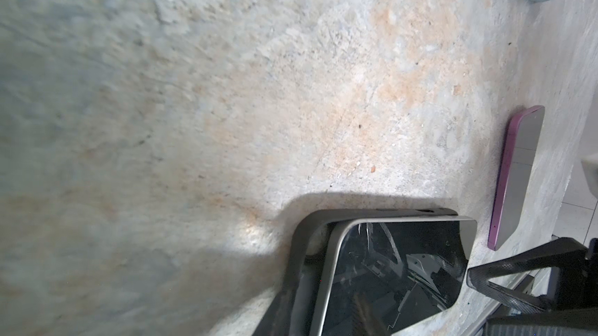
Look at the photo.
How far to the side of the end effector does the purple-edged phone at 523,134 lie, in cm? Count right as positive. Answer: 19.9
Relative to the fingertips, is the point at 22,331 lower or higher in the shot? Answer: lower
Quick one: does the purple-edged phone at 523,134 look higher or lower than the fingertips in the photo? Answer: higher
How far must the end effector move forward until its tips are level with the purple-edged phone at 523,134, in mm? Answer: 154
